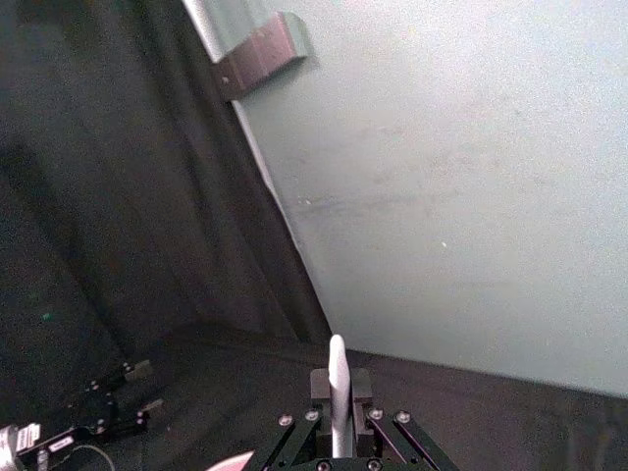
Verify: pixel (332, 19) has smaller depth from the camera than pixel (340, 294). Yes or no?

Yes

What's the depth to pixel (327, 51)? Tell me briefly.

The camera is separated from pixel (327, 51) by 29.5 inches.

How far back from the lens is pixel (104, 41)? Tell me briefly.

The depth of pixel (104, 41) is 33.1 inches.

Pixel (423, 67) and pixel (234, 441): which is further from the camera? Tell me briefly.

Given pixel (423, 67) and pixel (234, 441), the farther one from the lens is pixel (423, 67).

